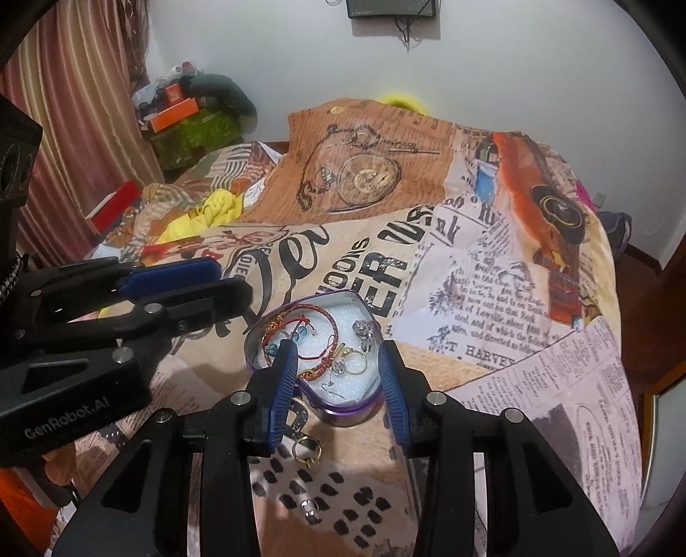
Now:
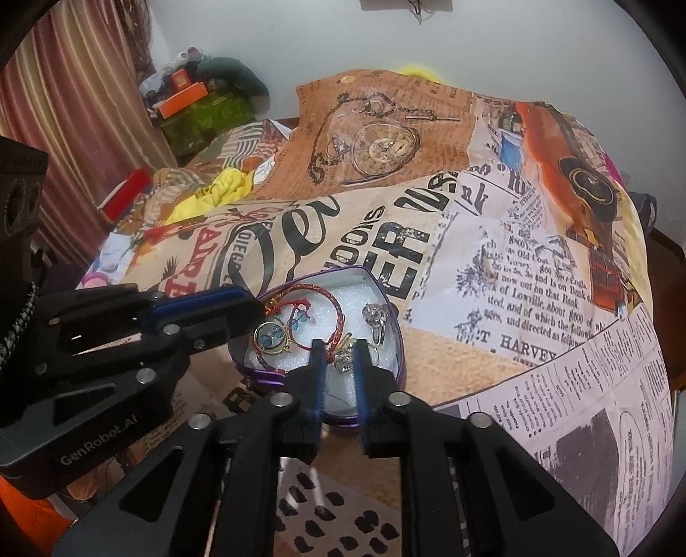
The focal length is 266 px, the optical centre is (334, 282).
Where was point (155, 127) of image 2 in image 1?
[145, 140]
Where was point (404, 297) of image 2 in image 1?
[385, 315]
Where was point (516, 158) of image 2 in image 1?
[490, 189]
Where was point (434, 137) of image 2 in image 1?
[414, 170]
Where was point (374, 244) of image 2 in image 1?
[360, 271]
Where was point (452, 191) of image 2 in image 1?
[428, 224]
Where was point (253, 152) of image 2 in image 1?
[241, 173]
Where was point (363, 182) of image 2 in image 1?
[348, 211]
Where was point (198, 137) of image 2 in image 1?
[187, 153]
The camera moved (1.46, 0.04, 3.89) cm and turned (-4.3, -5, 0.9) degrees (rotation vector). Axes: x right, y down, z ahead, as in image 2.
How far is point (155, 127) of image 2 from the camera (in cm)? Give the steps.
Match in image 1: (145, 140)
Lens distortion: too large to triangulate
Depth ≈ 117.2 cm
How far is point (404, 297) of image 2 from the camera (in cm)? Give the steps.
Match in image 1: (385, 315)
Lens distortion: small
With the camera's turn undone = (385, 315) rotated by (4.3, 5, -0.9) degrees = (410, 294)
Shift in x = 410 - 404 = 6 px, too small to triangulate
Depth ≈ 18.8 cm
